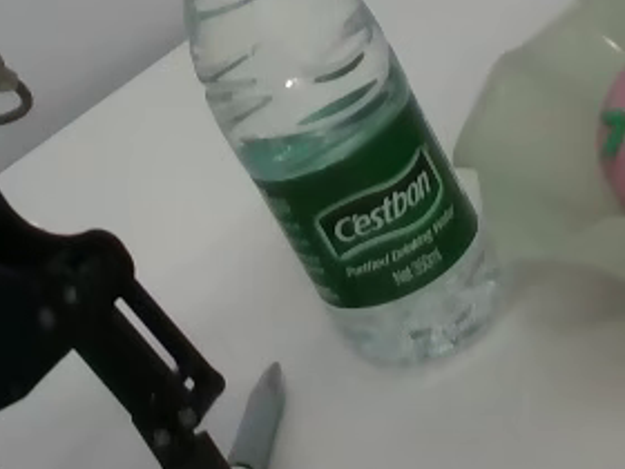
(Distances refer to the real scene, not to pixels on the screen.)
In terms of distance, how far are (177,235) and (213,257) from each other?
43mm

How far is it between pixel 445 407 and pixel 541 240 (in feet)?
0.22

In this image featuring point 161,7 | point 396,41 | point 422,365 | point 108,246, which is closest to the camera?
point 108,246

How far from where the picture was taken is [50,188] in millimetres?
765

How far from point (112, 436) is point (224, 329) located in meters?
0.06

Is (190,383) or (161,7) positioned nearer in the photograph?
(190,383)

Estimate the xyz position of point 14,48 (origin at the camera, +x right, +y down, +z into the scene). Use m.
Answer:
(-0.186, -0.116, 0.829)

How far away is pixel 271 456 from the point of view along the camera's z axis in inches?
17.92

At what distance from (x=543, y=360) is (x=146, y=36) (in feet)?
1.64

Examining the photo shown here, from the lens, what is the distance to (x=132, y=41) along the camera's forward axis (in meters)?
0.86

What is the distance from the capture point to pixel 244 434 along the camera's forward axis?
45.7 centimetres

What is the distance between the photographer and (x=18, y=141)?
85.4cm

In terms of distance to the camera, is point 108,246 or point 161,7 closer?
point 108,246

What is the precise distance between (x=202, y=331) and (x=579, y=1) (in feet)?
0.64

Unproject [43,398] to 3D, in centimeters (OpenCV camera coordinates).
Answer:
(-11.2, 6.9, 56.5)

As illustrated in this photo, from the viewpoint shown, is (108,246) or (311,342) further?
(311,342)

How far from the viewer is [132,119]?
0.80 m

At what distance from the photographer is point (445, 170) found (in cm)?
44.0

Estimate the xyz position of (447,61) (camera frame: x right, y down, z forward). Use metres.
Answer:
(0.065, -0.083, 0.651)

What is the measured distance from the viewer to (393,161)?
0.42 m

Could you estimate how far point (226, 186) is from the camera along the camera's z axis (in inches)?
25.61

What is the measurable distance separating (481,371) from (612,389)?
0.158ft

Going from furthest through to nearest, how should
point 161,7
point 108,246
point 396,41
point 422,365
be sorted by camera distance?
point 161,7 > point 396,41 > point 422,365 > point 108,246
